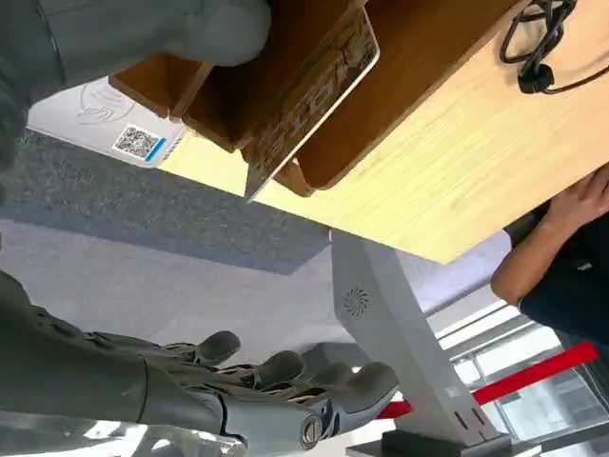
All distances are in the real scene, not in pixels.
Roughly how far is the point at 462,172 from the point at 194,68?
359mm

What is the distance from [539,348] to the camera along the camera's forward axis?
3.633 metres

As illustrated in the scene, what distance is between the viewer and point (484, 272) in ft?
9.194

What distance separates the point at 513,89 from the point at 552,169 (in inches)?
7.14

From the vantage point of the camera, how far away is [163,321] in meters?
2.221

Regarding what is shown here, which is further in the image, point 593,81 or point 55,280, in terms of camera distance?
point 55,280

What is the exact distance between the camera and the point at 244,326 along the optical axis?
2.596 metres

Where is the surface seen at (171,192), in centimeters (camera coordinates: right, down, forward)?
(-46.4, -12.4, 141.4)

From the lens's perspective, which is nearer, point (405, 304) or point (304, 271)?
point (405, 304)

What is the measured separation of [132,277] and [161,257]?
0.185 m

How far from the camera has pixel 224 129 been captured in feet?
0.498

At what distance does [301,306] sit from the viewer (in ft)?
8.485

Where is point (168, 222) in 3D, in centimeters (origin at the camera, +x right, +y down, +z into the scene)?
(-51.7, -2.3, 154.0)

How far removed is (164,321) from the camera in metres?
2.226

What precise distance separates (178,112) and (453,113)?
10.91 inches

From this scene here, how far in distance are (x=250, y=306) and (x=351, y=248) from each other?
1.161 metres

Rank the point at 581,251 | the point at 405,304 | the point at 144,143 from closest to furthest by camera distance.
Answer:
the point at 144,143 → the point at 581,251 → the point at 405,304

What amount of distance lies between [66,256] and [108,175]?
488mm

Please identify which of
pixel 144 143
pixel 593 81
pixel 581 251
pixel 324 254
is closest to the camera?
pixel 144 143

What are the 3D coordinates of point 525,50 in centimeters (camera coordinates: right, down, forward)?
(16.7, -13.5, 32.0)

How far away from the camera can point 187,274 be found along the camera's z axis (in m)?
1.892

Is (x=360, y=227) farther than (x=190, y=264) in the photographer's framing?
No

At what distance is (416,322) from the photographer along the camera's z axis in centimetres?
126.1
